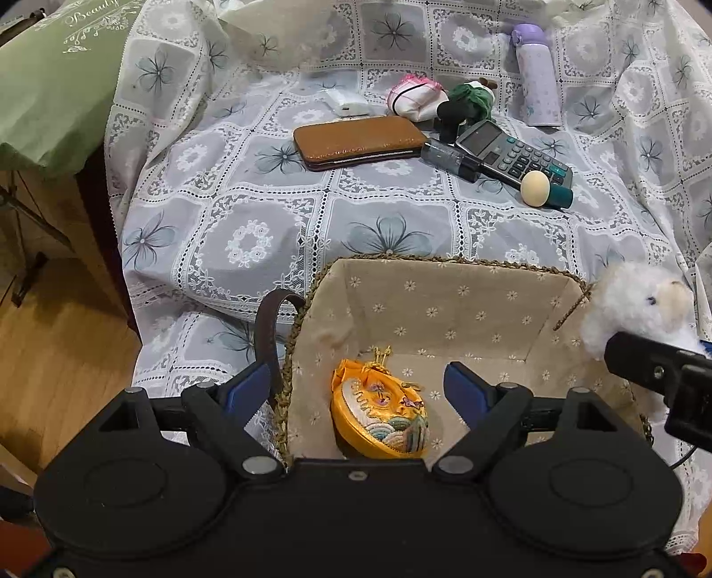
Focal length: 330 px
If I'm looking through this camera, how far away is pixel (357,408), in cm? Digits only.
20.3
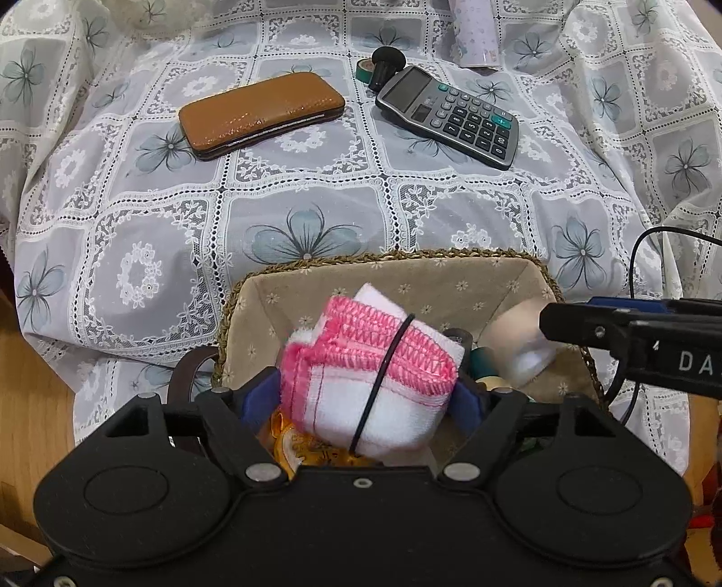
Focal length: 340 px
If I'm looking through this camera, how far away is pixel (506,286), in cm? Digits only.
25.3
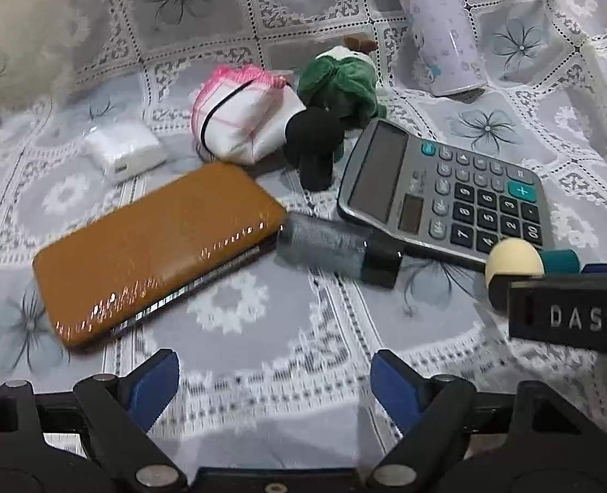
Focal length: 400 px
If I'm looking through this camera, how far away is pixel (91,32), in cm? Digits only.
33.2
